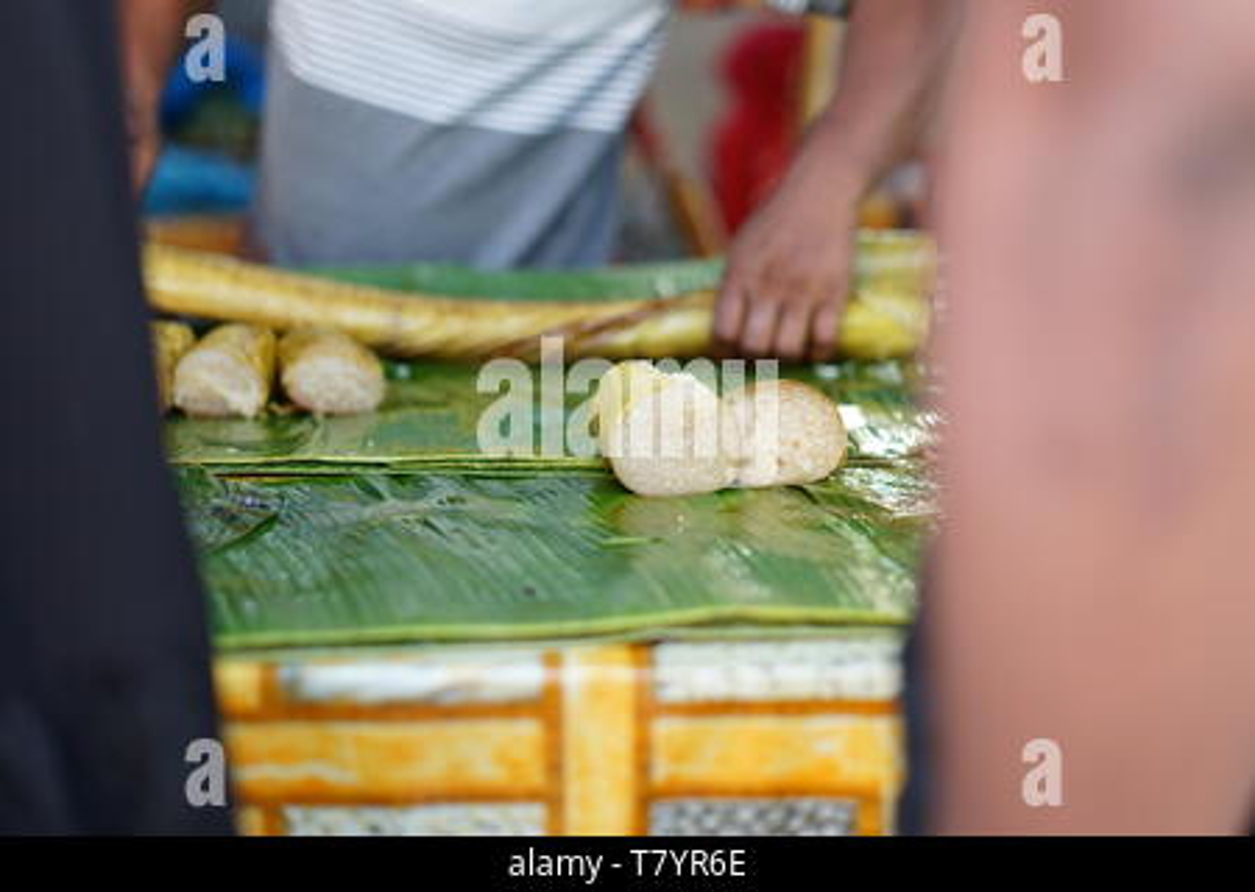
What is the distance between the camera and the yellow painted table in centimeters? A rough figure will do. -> ~125 cm
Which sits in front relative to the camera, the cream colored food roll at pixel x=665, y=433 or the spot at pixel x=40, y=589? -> the spot at pixel x=40, y=589
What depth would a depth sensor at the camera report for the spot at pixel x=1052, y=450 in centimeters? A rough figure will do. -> ~94 cm
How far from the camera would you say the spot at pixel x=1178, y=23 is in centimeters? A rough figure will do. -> ~90 cm
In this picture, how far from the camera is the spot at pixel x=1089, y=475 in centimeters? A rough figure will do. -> ~93 cm
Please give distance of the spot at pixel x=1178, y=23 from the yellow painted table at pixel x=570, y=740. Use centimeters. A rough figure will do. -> ~56 cm
